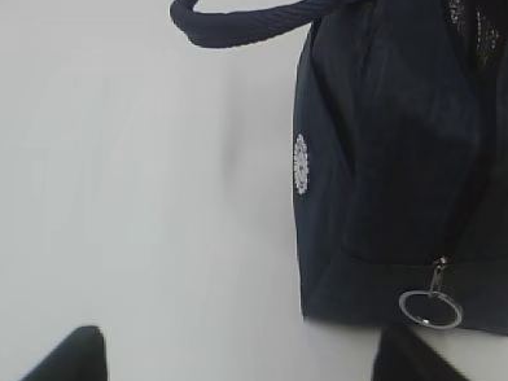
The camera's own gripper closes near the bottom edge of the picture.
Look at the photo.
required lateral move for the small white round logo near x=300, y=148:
Right
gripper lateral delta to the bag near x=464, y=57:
3 in right
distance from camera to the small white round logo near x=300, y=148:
14 in
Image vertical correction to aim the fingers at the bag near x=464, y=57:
Up
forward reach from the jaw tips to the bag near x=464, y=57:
6 in
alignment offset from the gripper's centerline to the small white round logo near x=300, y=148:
1 in right, then 1 in down
